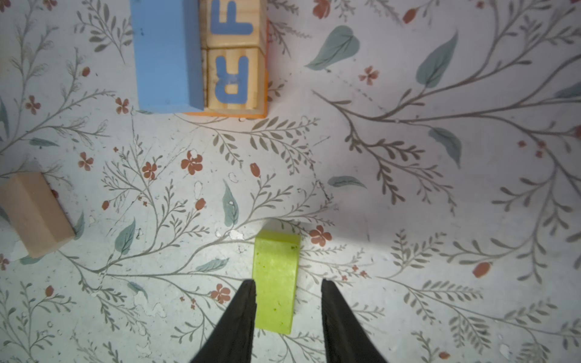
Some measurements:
Which way, leftward or rightward in the camera's view, must the light blue block @ (x=163, y=57) be slid to knock into the loose lime green block @ (x=274, y=302)? rightward
If I tell a helper to swap the light blue block @ (x=163, y=57) with the loose lime green block @ (x=274, y=302), in which direction would they carry the light blue block @ (x=163, y=57) across the image, right or left? right
In a y-up frame laid over the photo, is the y component of the offset vector from the loose lime green block @ (x=274, y=302) toward the light blue block @ (x=163, y=57) negative or positive? positive
